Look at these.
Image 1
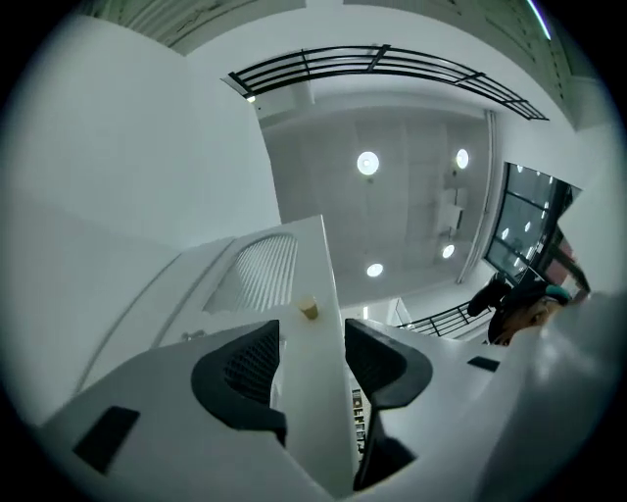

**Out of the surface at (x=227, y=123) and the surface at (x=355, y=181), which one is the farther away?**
surface at (x=355, y=181)

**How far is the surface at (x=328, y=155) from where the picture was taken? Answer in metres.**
3.54

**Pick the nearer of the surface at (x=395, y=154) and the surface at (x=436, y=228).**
surface at (x=395, y=154)

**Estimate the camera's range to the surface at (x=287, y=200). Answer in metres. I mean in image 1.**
4.30

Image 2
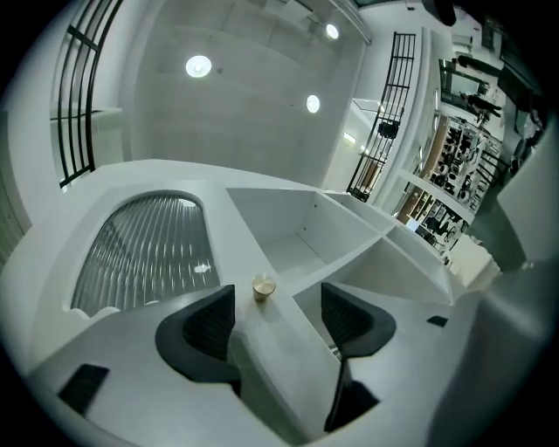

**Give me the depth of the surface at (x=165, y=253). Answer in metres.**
0.15

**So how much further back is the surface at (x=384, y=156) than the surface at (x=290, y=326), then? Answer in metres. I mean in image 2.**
3.37

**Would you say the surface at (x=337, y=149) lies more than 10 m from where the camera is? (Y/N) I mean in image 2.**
N

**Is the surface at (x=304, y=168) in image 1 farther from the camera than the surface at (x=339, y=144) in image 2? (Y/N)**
N

